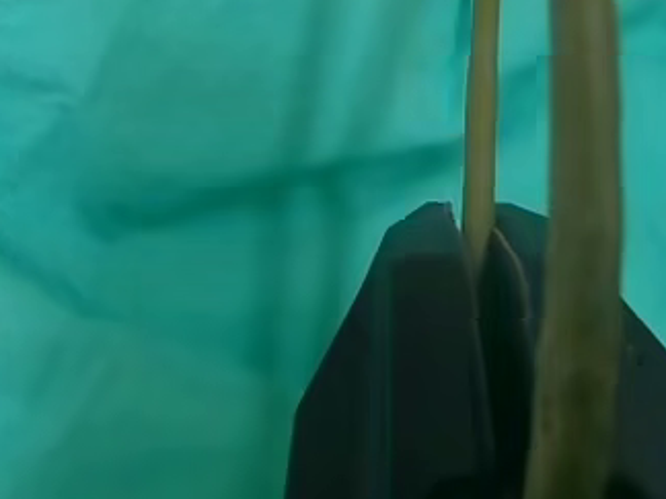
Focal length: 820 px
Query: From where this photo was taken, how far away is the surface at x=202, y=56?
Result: 18 cm
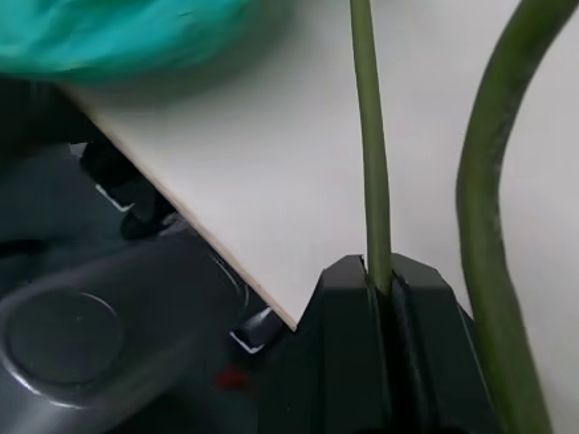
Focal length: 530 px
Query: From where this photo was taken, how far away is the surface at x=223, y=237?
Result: 16 cm
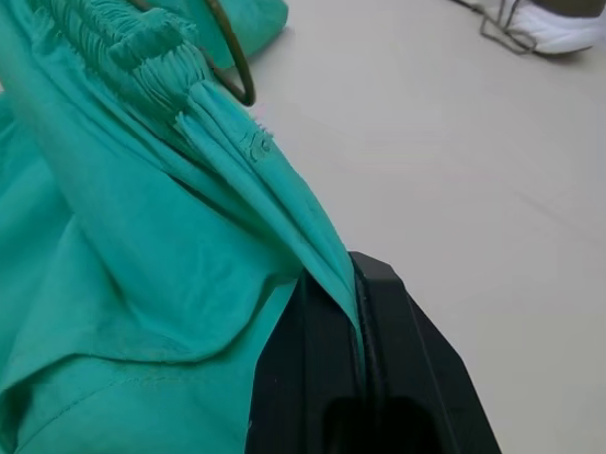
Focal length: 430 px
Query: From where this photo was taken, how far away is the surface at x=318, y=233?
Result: 8 cm
